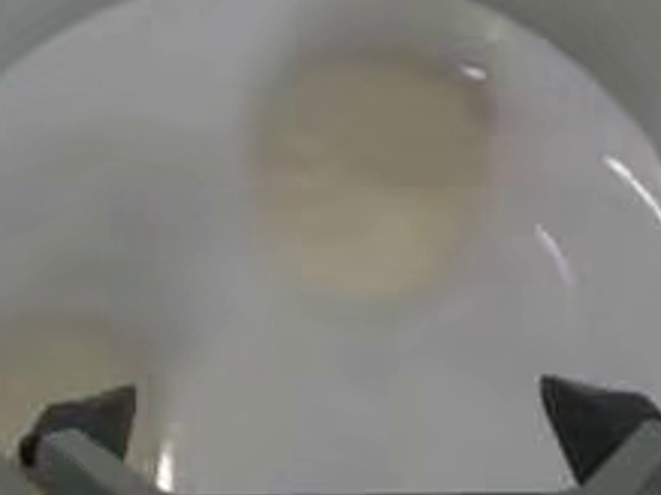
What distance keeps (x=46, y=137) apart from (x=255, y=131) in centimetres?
6.7

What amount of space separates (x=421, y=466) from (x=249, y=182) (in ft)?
0.39

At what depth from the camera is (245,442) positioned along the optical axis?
33.8cm

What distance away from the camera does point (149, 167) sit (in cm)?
31.6

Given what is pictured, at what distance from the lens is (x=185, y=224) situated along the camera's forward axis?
324mm

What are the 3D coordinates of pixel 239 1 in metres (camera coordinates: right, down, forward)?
(-0.028, -0.076, 0.302)

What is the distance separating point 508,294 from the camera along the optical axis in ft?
1.17

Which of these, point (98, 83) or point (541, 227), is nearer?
point (98, 83)

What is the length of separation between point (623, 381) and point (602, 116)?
0.318ft

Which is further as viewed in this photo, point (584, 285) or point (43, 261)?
point (584, 285)

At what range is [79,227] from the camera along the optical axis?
12.30 inches

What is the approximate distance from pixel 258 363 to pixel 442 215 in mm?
81

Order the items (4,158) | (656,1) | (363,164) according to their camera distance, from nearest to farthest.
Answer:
(4,158)
(363,164)
(656,1)

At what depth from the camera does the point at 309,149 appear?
0.33 metres

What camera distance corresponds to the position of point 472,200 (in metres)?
0.35

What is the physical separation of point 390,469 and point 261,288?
7.9cm

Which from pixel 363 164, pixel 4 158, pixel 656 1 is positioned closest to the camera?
pixel 4 158

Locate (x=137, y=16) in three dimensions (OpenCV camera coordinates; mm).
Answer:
(-58, -69, 293)

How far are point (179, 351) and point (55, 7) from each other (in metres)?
0.12

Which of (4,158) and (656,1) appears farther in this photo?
(656,1)

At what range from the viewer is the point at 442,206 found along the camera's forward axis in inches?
13.68

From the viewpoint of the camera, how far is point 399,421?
35.3 cm

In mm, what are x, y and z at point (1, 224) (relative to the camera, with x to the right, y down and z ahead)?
(-101, -7, 301)
